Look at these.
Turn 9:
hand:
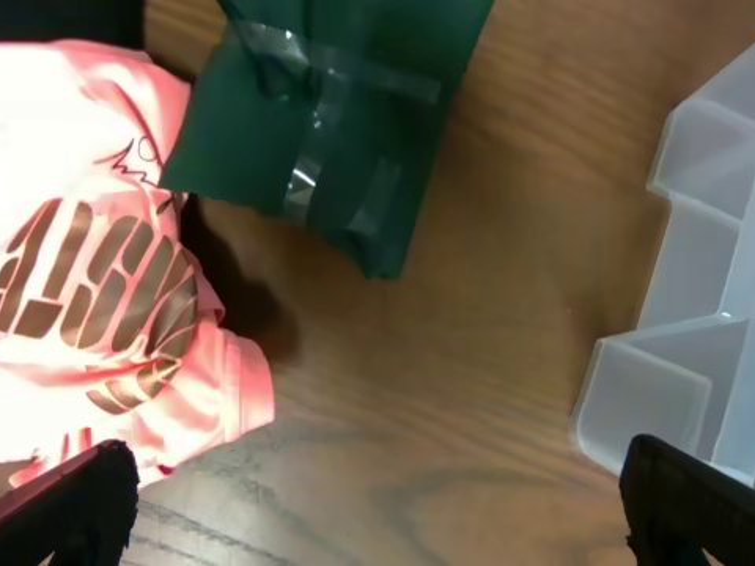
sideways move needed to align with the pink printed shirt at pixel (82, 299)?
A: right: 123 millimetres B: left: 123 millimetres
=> B
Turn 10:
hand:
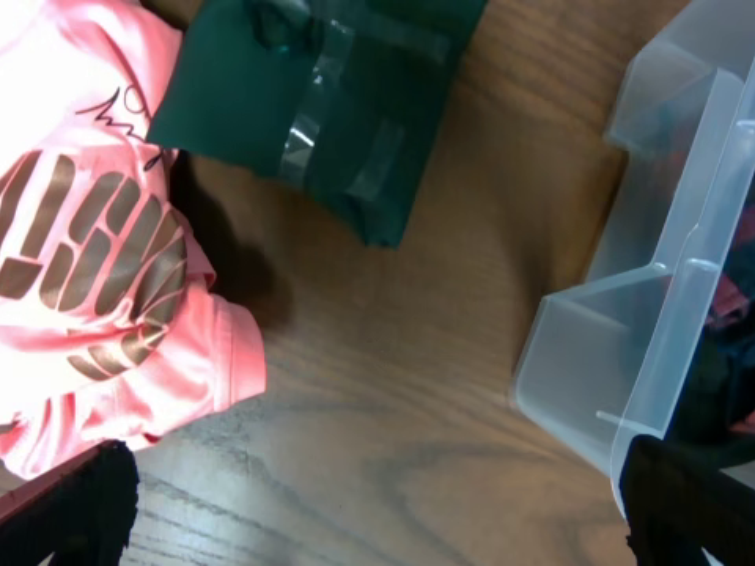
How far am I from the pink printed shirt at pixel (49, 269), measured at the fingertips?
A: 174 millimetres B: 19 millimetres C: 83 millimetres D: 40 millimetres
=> A
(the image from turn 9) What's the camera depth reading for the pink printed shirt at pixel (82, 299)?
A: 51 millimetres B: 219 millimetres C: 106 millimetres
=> B
